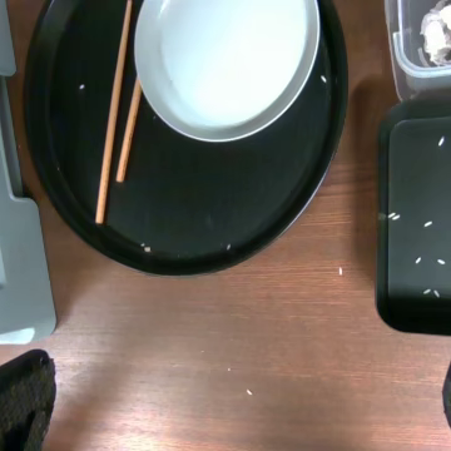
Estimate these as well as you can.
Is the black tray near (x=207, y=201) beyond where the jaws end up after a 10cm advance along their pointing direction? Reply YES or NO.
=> YES.
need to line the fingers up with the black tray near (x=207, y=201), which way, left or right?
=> Left.
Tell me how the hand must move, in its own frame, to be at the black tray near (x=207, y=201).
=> Left 4.4cm, down 8.2cm, forward 32.3cm.
